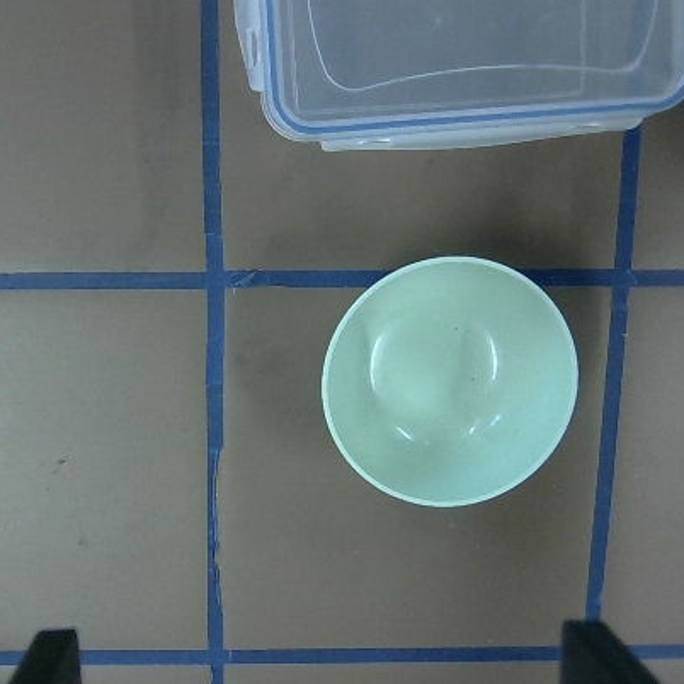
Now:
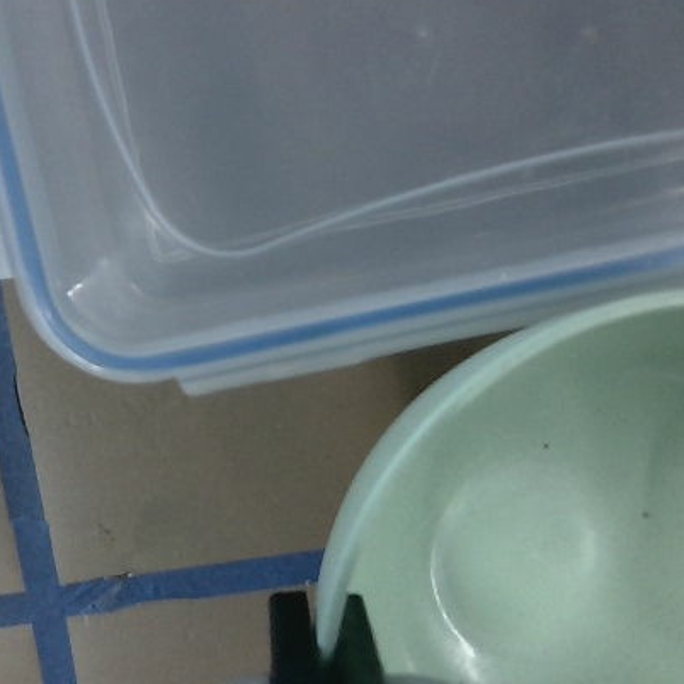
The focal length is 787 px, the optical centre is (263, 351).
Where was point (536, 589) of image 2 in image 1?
[453, 273]
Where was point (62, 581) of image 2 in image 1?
[225, 268]
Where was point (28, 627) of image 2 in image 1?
[204, 290]
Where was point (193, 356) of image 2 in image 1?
[329, 127]
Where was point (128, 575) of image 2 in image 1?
[259, 270]
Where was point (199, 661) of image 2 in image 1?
[286, 320]
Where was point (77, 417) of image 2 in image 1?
[245, 185]
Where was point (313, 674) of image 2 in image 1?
on the gripper
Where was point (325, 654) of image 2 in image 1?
on the gripper
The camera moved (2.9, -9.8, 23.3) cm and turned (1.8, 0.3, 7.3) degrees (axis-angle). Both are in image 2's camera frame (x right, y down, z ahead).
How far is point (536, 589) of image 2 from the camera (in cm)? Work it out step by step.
Match in image 1: (453, 273)
Lens distortion: small
With the camera's turn undone = (453, 273) rotated by (-1.8, -0.3, -7.3) degrees = (438, 275)
Parallax in y = 275 - 589 = -314 px
Pixels from centre = 275 - 351 = -76 px
Depth = (focal length * move down - pixels from centre * move ahead) / parallax = (787 * (-9.8) - (-76) * 23.3) / (-314) = (-7712.6 - (-1770.8)) / (-314) = -5941.8 / (-314) = 18.9 cm
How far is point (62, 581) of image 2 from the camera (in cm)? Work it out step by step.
Match in image 1: (225, 268)
Lens distortion: small
With the camera's turn undone = (225, 268) rotated by (-1.8, -0.3, -7.3) degrees = (212, 299)
Parallax in y = 299 - 581 = -282 px
Pixels from centre = 299 - 351 = -52 px
Depth = (focal length * move down - pixels from centre * move ahead) / parallax = (787 * (-9.8) - (-52) * 23.3) / (-282) = (-7712.6 - (-1211.6)) / (-282) = -6501 / (-282) = 23.1 cm
